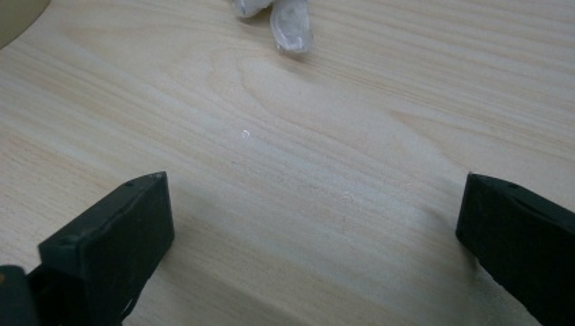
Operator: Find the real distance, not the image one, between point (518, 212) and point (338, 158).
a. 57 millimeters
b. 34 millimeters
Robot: a. 57 millimeters
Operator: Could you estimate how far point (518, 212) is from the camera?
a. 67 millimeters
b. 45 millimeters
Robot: a. 67 millimeters
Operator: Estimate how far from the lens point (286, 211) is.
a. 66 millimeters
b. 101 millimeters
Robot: b. 101 millimeters
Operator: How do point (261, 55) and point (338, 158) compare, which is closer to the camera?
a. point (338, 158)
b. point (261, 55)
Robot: a. point (338, 158)
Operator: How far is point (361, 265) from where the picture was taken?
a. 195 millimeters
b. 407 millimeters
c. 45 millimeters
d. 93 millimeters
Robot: d. 93 millimeters
